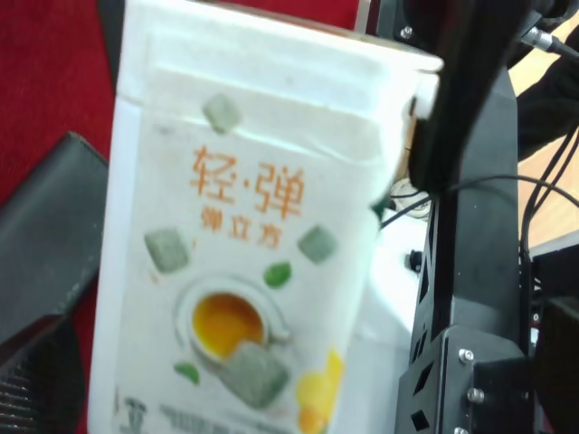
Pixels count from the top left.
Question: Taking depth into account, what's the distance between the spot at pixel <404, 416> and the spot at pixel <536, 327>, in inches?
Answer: About 5.5in.

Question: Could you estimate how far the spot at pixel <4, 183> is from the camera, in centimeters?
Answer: About 35.6cm.

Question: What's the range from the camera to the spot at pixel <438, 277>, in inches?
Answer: About 19.7in.

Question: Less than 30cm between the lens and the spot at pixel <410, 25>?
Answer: Nope.

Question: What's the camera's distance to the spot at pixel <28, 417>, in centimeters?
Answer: About 9.9cm.

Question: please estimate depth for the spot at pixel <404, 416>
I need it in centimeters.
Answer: About 50.1cm.

